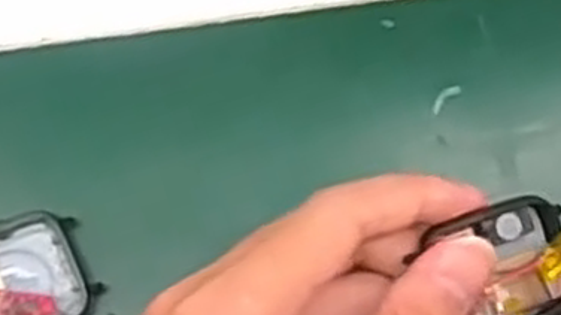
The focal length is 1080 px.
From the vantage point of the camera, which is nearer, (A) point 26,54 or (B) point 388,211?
(B) point 388,211

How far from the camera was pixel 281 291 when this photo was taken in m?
0.272

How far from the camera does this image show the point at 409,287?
0.944 feet

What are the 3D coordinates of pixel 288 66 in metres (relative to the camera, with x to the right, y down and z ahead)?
(0.003, -0.031, 0.361)

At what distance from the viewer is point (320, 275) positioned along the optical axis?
277 mm

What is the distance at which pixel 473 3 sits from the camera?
36.9 cm

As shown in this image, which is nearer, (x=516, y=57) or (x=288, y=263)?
(x=288, y=263)

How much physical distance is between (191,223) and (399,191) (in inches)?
3.36

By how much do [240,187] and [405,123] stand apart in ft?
0.194

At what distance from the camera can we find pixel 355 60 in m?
0.362

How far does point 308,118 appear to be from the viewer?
0.359m

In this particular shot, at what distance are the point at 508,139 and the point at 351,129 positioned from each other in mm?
56

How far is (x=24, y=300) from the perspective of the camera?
1.086 ft

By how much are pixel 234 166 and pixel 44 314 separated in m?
0.076

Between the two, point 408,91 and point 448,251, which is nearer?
point 448,251

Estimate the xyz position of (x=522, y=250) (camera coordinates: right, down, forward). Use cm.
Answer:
(7.1, 2.7, 31.4)

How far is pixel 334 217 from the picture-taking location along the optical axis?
284 mm

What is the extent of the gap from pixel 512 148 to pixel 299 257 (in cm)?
12.4

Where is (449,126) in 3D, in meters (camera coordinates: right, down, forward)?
(0.057, -0.011, 0.364)

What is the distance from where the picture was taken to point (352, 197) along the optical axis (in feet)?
0.951

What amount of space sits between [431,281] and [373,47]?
0.341ft
